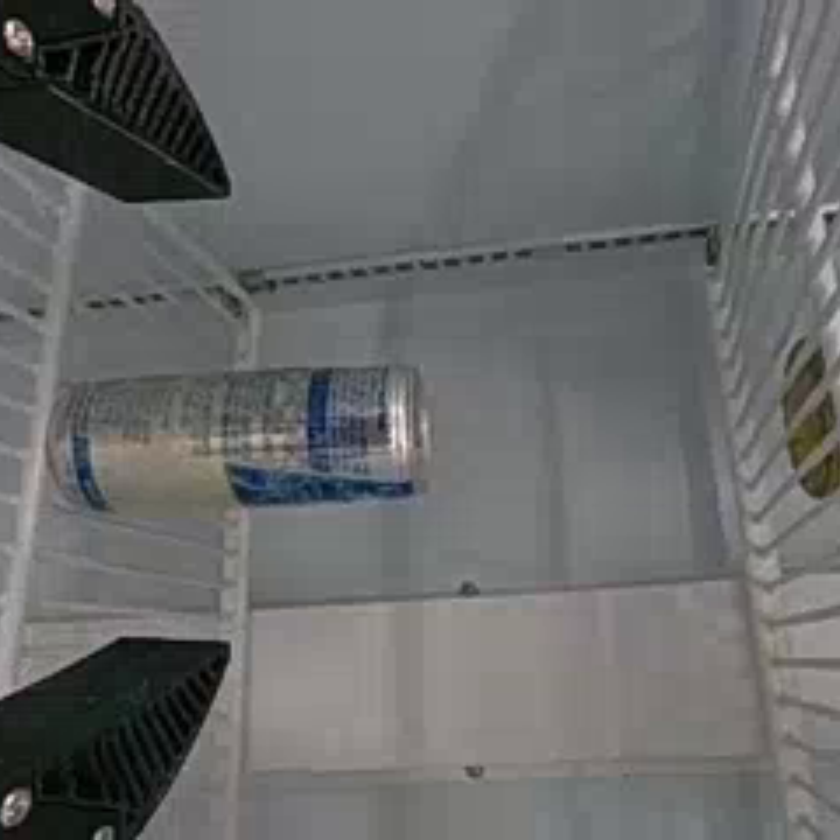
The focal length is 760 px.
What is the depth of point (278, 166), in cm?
35.4
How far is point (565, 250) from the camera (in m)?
0.44
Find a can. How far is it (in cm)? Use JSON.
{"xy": [239, 439], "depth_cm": 27.2}
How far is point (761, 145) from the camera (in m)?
0.30
